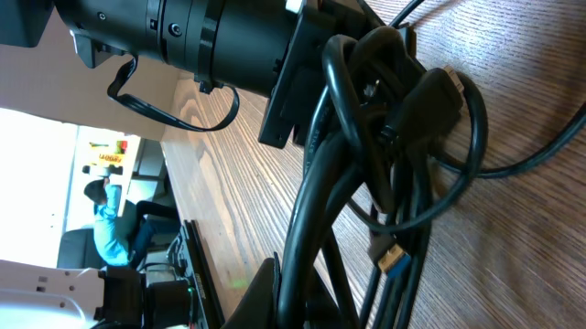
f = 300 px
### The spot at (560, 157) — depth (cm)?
14.4cm

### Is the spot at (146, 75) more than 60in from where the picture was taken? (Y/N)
N

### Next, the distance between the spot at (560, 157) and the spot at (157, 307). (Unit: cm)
44.4cm

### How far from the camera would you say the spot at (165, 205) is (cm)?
244.0cm

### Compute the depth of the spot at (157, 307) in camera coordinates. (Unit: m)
0.394m

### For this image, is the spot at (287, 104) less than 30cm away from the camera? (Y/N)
Y

